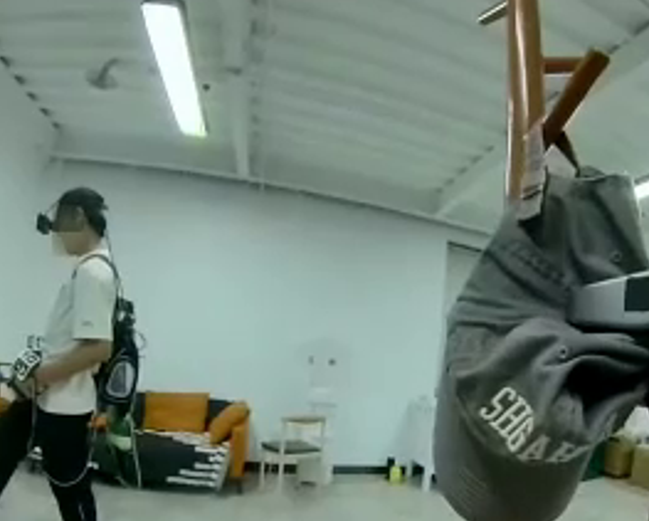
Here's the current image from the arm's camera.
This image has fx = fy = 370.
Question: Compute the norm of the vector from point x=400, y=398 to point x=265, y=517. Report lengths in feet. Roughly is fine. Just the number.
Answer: 8

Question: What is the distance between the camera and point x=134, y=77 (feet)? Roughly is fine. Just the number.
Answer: 11

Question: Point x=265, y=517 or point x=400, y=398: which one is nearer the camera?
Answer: point x=265, y=517

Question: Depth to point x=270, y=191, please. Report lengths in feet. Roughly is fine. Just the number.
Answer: 16

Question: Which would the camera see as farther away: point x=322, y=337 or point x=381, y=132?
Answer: point x=322, y=337

